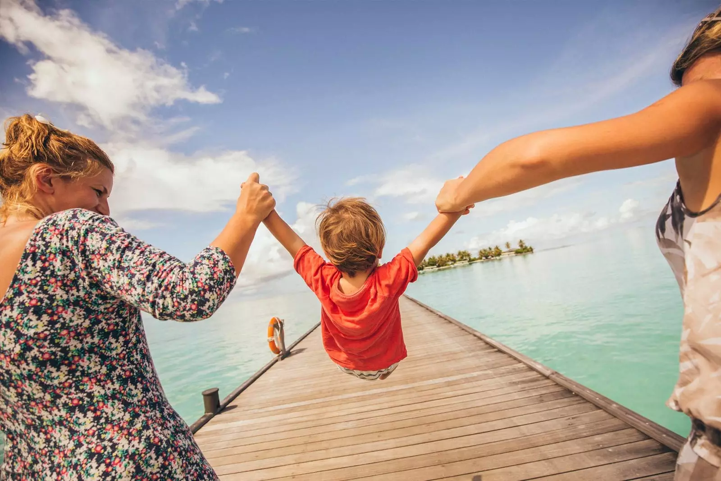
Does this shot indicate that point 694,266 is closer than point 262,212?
Yes

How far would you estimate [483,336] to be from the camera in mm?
8086

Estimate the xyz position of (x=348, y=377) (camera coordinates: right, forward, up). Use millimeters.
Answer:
(-241, 7035, -2659)

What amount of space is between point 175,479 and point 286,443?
12.6 ft

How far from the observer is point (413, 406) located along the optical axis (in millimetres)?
4945

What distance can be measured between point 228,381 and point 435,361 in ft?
54.0

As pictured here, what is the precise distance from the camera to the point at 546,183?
77cm

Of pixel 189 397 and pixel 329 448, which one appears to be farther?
pixel 189 397

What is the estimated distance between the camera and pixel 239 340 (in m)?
36.0

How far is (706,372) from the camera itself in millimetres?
709

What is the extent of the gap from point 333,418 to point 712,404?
4884mm

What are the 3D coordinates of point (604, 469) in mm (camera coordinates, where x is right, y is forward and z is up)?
(1994, 2957, -1870)

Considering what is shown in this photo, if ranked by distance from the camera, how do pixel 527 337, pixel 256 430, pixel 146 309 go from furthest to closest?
pixel 527 337, pixel 256 430, pixel 146 309

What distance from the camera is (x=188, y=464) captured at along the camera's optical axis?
1.08 meters

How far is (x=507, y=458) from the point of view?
3365 millimetres

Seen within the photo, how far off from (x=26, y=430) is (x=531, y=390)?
16.9 feet

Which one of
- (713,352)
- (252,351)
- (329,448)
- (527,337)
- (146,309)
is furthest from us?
(252,351)

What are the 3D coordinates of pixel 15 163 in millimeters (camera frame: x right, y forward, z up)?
(-1011, 1059, 224)

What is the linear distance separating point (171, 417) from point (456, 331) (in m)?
9.21

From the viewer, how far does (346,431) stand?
4.47 m

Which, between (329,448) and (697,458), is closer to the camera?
(697,458)

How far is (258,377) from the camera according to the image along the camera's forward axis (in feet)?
25.3

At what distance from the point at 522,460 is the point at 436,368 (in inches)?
131
